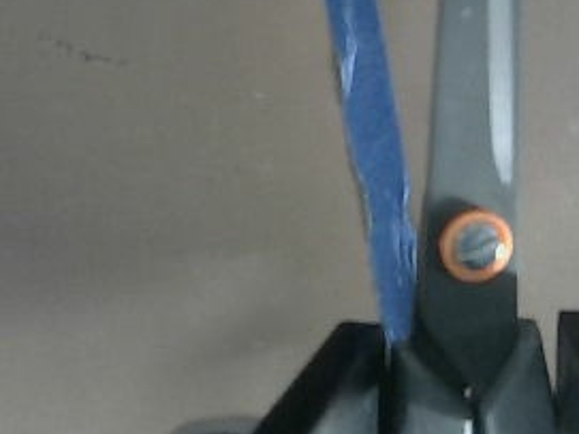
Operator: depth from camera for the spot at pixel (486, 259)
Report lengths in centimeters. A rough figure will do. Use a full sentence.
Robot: The camera sees the spot at pixel (486, 259) at a depth of 14 cm.
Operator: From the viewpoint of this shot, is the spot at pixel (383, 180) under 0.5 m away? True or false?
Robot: True
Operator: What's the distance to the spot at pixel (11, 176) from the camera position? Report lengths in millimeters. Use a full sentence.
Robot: From the lens, the spot at pixel (11, 176) is about 201 mm away.
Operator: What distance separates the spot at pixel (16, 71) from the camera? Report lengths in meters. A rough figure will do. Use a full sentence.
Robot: The distance from the camera to the spot at pixel (16, 71) is 0.19 m.
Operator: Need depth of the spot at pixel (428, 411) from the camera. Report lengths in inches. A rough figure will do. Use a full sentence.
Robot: Relative to the camera, the spot at pixel (428, 411) sits at a depth of 6 in.
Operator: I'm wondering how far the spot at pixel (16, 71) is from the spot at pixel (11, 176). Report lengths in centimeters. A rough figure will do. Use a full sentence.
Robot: A straight line from the spot at pixel (11, 176) to the spot at pixel (16, 71) would be 2 cm long.
